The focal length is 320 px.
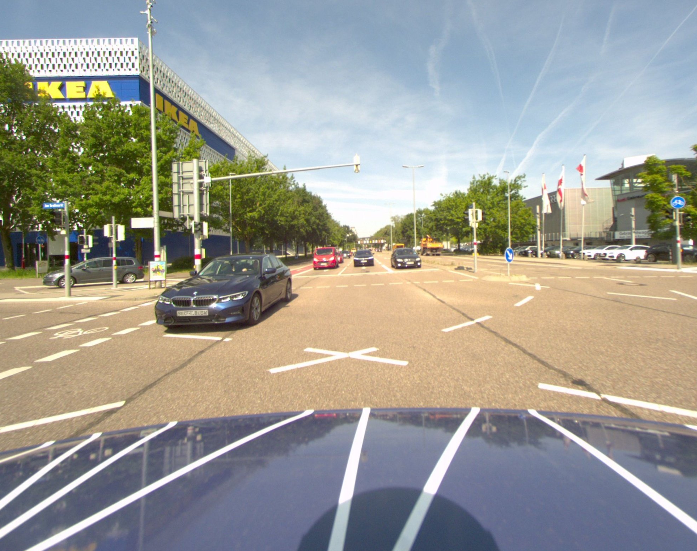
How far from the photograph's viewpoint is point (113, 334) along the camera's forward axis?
724 centimetres

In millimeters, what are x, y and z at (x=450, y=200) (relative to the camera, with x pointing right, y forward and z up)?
(16297, 49318, 11940)

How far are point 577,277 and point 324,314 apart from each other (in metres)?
12.4

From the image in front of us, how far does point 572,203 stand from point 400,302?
6227cm

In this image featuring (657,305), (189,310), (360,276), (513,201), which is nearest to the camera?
(189,310)

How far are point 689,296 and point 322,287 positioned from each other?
12.1m

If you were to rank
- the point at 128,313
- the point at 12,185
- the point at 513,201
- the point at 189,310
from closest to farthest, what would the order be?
the point at 189,310, the point at 128,313, the point at 12,185, the point at 513,201

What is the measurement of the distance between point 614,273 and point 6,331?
2230cm

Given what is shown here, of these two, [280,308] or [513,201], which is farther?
[513,201]

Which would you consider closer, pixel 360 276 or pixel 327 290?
pixel 327 290

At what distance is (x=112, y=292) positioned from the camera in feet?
51.2

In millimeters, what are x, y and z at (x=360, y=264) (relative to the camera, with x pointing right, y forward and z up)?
(1197, 28992, 1058)

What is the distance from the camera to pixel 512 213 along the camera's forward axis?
4015 centimetres

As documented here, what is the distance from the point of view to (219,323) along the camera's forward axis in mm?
6069

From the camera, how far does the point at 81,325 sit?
852cm

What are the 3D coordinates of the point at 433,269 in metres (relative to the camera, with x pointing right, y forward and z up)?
(5.60, 20.77, 0.43)

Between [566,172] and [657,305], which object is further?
[566,172]

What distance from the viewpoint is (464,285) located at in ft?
40.6

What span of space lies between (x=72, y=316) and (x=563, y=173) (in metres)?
34.7

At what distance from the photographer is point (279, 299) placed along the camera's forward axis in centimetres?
931

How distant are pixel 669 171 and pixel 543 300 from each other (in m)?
17.5

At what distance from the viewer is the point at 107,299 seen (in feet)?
40.7

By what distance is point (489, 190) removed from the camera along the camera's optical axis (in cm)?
4752
